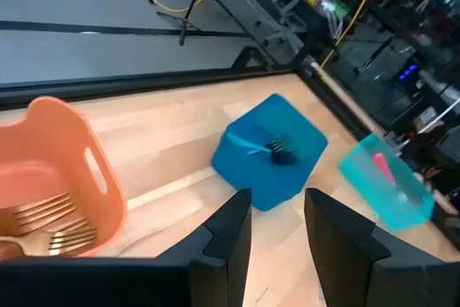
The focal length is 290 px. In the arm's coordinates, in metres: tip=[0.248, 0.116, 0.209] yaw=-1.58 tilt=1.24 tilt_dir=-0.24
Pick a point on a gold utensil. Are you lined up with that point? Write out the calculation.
Gold utensil: at (14, 220)
Where the gripper would land if lowered vertically: below the picture
Gap right in the picture ~ -0.112 m
Gap up in the picture ~ 0.066 m
Picture right, in the arm's axes = (cos(yaw), sin(yaw)) = (cos(-1.58), sin(-1.58)) = (-0.009, -1.000)
Picture up, in the arm's axes = (-sin(yaw), cos(yaw)) = (1.000, -0.009)
Move = gap right * picture right + gap up * picture up = -0.112 * (-0.009, -1.000) + 0.066 * (1.000, -0.009) = (0.067, 0.111) m
Goal = tip + move = (0.248, 0.116) + (0.067, 0.111) = (0.315, 0.227) m
Length of the move = sqrt(0.067**2 + 0.111**2) = 0.130 m
Lined up (within 0.02 m)? 0.130 >= 0.02, so no
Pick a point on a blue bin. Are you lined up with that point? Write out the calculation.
Blue bin: at (272, 120)
Where the gripper would land if lowered vertically: below the picture
Gap right in the picture ~ 0.150 m
Gap up in the picture ~ 0.352 m
Picture right, in the arm's axes = (cos(yaw), sin(yaw)) = (cos(-1.58), sin(-1.58)) = (-0.009, -1.000)
Picture up, in the arm's axes = (-sin(yaw), cos(yaw)) = (1.000, -0.009)
Move = gap right * picture right + gap up * picture up = 0.150 * (-0.009, -1.000) + 0.352 * (1.000, -0.009) = (0.351, -0.153) m
Goal = tip + move = (0.248, 0.116) + (0.351, -0.153) = (0.599, -0.037) m
Length of the move = sqrt(0.351**2 + (-0.153)**2) = 0.383 m
Lined up (within 0.02 m)? 0.383 >= 0.02, so no
